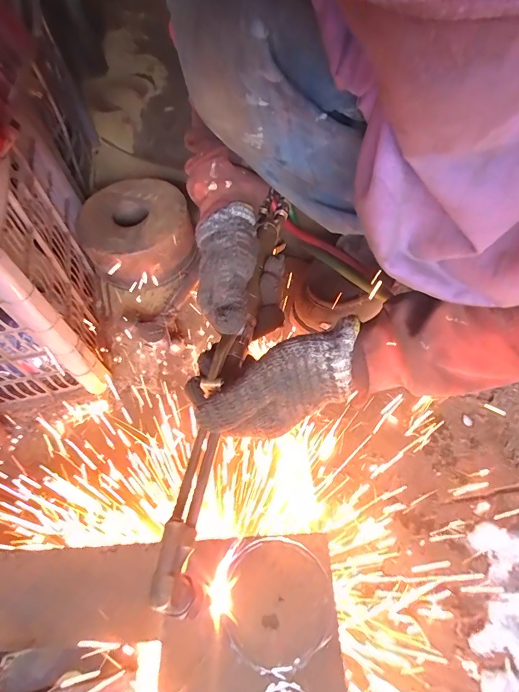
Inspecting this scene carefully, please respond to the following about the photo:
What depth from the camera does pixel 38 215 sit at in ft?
1.422

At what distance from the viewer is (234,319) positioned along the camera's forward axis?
1.137 feet

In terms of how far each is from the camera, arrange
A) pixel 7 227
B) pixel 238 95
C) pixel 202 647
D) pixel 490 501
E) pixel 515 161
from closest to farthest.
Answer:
pixel 515 161 → pixel 238 95 → pixel 202 647 → pixel 7 227 → pixel 490 501

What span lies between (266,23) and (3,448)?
50.8cm

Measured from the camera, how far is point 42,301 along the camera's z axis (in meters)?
0.375

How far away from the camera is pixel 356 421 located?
1.506 ft

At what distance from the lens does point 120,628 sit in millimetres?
321

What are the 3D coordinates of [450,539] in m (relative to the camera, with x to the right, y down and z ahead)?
(0.188, 0.191, 0.385)

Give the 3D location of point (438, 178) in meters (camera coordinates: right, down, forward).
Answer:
(0.091, -0.086, 0.199)

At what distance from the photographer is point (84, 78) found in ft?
2.927

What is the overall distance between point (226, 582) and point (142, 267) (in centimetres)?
40.5

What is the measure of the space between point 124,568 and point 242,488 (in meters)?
0.137

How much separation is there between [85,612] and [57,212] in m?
0.458

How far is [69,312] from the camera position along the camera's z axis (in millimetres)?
469

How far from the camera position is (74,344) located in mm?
429

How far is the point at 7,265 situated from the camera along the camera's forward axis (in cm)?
32.8

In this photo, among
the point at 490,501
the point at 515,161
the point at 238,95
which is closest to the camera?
the point at 515,161

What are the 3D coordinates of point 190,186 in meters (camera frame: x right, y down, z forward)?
(-0.075, -0.172, 0.420)

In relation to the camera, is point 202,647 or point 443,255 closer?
point 443,255

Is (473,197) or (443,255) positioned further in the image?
(443,255)

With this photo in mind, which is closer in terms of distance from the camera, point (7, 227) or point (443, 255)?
point (443, 255)

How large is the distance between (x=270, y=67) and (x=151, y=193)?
0.412m

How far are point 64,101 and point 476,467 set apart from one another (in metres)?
0.770
